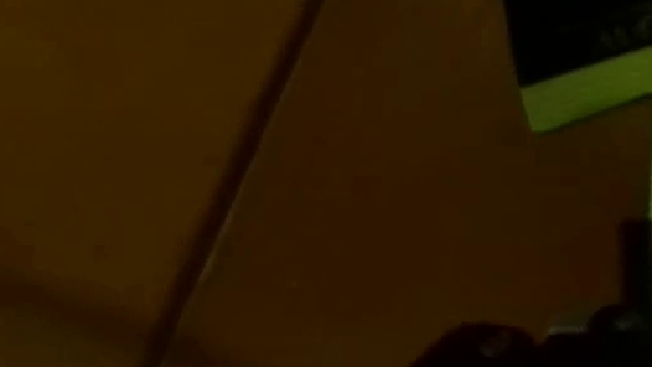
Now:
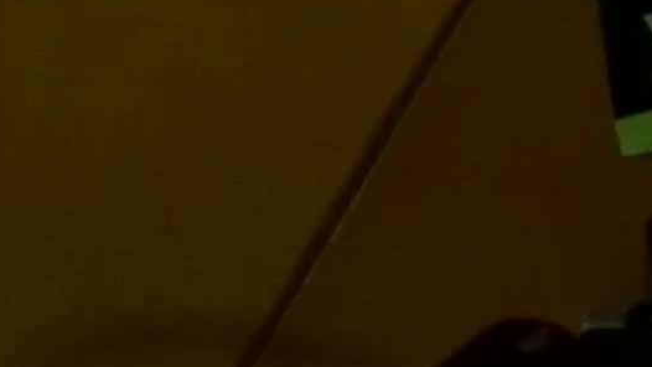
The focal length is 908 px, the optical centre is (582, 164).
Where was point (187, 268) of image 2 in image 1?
[12, 339]
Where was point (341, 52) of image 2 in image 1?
[184, 34]
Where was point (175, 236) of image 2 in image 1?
out of view
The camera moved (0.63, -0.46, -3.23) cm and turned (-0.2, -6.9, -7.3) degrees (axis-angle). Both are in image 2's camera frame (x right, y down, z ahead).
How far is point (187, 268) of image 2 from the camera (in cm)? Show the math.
Same point in image 1: (12, 339)
Lens distortion: small
Without the rotation = (12, 339) rotated by (0.2, 6.9, 7.3) degrees = (139, 262)
Parallax in x = 139 - 187 = -48 px
Pixels from centre = 139 - 582 = -443 px
Depth = (focal length * move right - pixels from centre * move ahead) / parallax = (908 * 0.63 - (-443) * (-3.23)) / (-48) = (572.04 - 1430.89) / (-48) = -858.85 / (-48) = 17.9 cm
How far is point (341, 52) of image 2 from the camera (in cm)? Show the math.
Same point in image 1: (184, 34)
Lens distortion: small
Without the rotation = (184, 34) rotated by (0.2, 6.9, 7.3) degrees = (327, -4)
Parallax in y = -4 - 52 = -56 px
Pixels from centre = -4 - 164 = -168 px
Depth = (focal length * move down - pixels from centre * move ahead) / parallax = (908 * (-0.46) - (-168) * (-3.23)) / (-56) = (-417.68 - 542.64) / (-56) = -960.32 / (-56) = 17.1 cm
